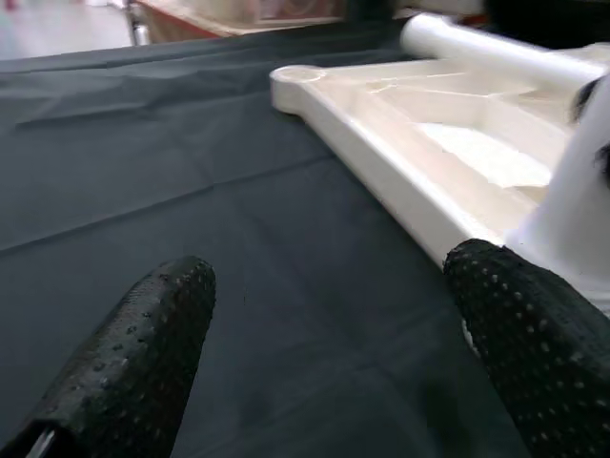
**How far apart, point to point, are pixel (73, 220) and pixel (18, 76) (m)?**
0.309m

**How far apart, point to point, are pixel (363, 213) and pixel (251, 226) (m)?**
0.077m

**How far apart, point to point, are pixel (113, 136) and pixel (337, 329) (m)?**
0.270m

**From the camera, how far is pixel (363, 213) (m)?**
0.266m

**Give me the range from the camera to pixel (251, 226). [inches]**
9.8in

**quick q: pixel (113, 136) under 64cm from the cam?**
yep

